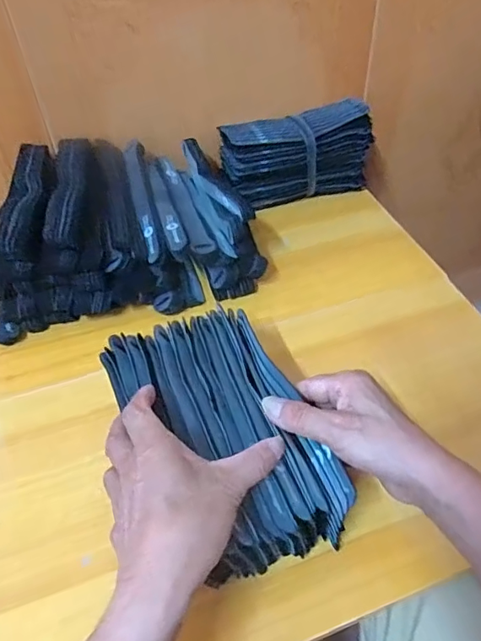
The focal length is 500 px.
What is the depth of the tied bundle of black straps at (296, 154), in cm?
68.8
